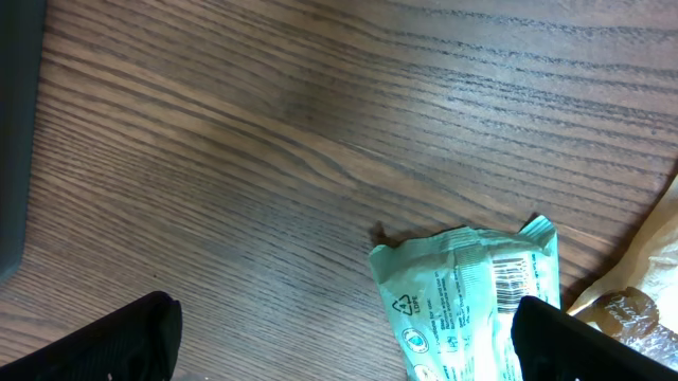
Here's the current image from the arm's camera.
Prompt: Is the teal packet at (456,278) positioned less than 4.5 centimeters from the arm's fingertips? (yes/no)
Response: No.

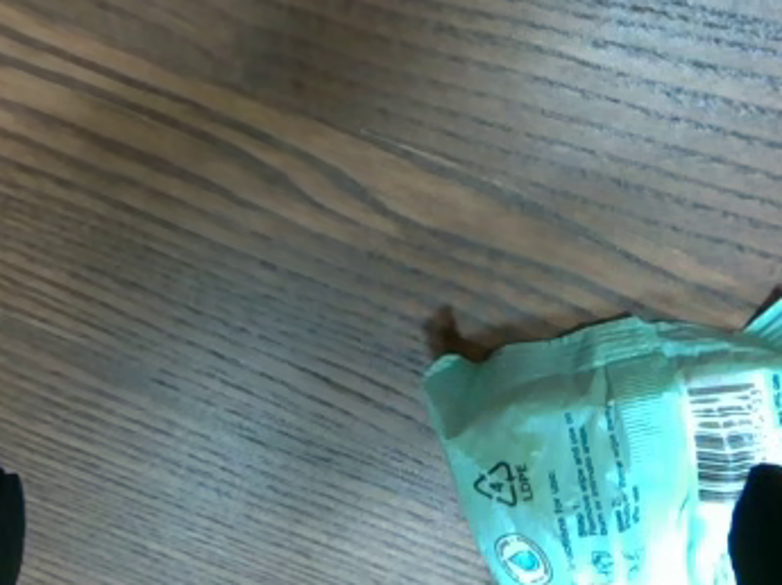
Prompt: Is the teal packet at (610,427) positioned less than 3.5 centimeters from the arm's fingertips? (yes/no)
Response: No.

